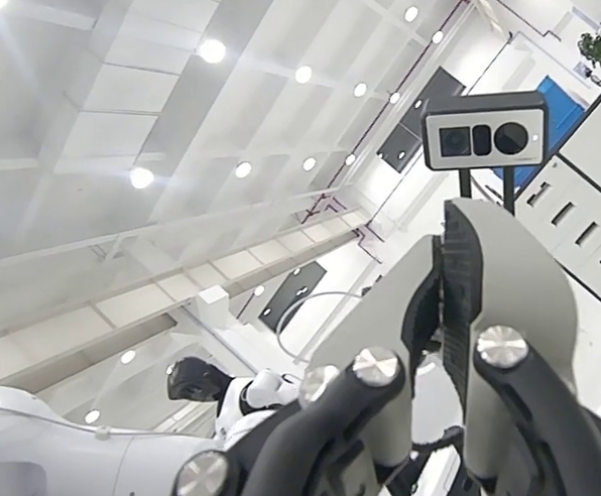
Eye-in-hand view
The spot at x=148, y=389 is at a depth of 19.7 feet.
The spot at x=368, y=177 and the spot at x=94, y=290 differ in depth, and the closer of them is the spot at x=94, y=290.
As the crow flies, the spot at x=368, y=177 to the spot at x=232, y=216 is 5.9 feet.
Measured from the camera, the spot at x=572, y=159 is 5.3 feet away.
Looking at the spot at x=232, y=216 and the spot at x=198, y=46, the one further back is the spot at x=232, y=216.
